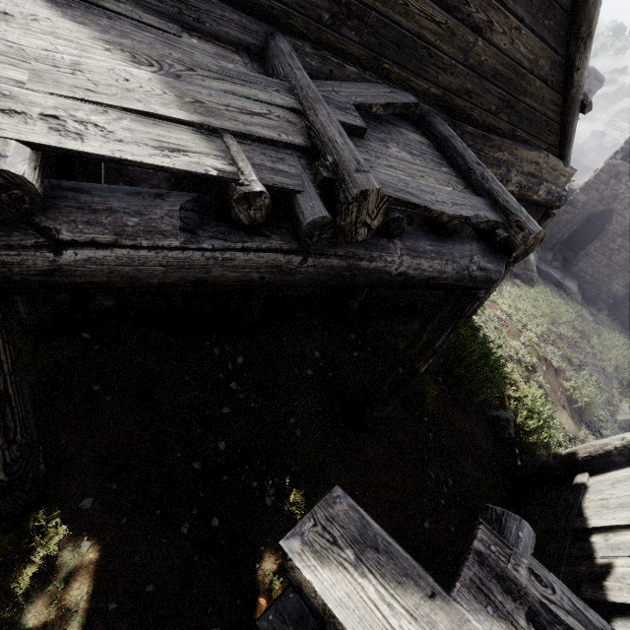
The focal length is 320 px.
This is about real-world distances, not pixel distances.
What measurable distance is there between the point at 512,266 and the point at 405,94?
6177mm

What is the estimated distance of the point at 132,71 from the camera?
1915 millimetres

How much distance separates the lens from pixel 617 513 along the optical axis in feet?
15.0

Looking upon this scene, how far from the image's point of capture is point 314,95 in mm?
2586

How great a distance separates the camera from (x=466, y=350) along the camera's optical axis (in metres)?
7.41

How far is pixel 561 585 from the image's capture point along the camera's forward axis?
5.79ft

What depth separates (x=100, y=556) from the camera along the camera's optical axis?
3.21 meters

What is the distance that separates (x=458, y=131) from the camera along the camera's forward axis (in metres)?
4.74

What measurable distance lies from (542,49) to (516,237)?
3.05m

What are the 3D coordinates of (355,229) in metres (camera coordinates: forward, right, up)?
(2.32, 0.30, 0.63)

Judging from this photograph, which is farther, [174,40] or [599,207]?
[599,207]

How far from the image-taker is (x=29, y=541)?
9.78ft

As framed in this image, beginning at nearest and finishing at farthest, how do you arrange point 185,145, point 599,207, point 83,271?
1. point 83,271
2. point 185,145
3. point 599,207

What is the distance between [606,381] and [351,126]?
50.0 feet

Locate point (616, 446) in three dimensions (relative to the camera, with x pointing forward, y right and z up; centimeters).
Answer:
(550, 527, -230)

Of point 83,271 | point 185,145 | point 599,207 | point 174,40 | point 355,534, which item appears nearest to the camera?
point 83,271

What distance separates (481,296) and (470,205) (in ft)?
4.01

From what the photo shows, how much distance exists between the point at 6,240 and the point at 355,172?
194 cm

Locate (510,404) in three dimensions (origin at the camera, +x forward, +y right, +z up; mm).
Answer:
(7688, 4769, -2174)

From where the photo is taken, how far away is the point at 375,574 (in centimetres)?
158

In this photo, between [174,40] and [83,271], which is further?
[174,40]

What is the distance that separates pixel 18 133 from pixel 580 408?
13.8 m

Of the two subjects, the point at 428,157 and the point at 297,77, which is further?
the point at 428,157
